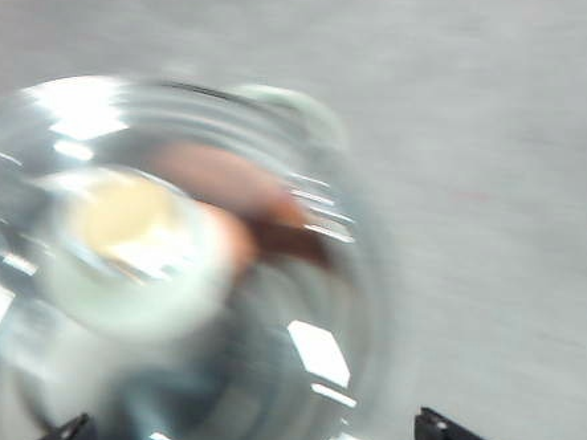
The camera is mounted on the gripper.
> One statement says the knob at 133,249 is right of the image centre; another says it is left. Which should be accepted, the second or the first?
(A) the second
(B) the first
A
> To slide the knob at 133,249 toward the centre of the photo, which side of it should I push, right or left?
(A) left
(B) right
A
